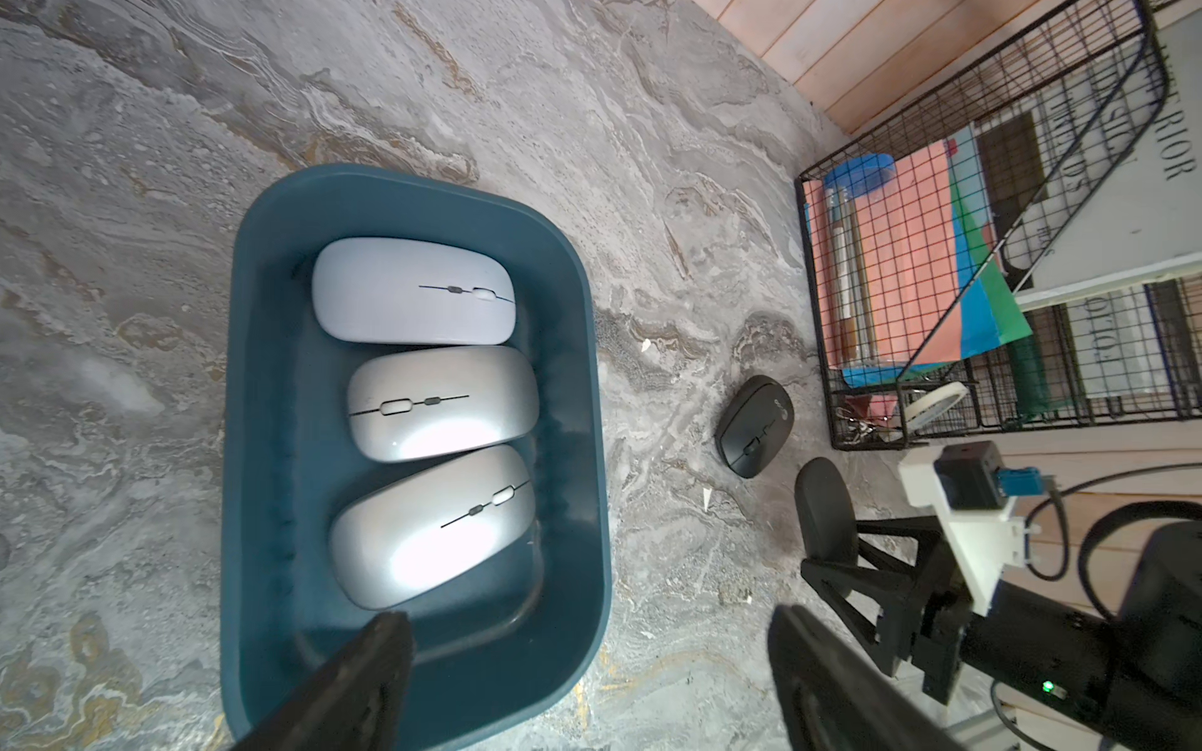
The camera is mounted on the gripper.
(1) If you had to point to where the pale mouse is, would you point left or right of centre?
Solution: Left
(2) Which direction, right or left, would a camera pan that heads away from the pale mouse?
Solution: Right
